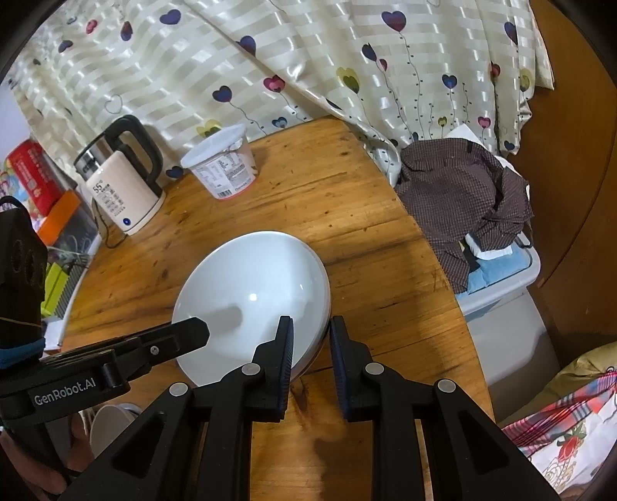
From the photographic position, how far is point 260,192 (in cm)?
33.6

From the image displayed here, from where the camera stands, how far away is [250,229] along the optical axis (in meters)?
0.288

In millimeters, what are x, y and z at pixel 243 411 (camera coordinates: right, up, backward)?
(-20, -47, -62)

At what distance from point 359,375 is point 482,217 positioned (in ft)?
1.737

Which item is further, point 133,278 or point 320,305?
point 133,278

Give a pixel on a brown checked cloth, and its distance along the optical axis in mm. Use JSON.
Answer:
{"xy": [463, 193], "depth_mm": 429}

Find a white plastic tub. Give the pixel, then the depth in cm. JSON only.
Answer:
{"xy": [224, 166], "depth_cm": 30.7}

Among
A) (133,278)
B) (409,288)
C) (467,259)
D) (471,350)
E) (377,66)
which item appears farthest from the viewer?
(467,259)

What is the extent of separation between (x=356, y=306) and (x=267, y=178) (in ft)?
0.867

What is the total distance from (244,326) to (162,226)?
346 mm

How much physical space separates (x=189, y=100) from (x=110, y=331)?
0.533 m

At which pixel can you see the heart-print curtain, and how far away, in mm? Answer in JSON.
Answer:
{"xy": [309, 58], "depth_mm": 334}

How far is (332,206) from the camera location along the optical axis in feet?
0.873

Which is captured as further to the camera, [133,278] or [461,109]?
[461,109]

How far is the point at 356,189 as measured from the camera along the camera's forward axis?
0.273 metres

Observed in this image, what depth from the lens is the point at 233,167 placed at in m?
0.318

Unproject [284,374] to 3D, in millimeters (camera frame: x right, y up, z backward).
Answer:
(-9, -42, -80)

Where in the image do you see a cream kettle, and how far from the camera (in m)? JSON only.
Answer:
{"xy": [123, 185], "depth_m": 0.369}

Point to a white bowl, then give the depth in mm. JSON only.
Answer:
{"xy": [251, 285], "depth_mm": 177}

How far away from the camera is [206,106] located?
1.474ft

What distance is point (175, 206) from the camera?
0.425 metres

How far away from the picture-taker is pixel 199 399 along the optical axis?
64 millimetres
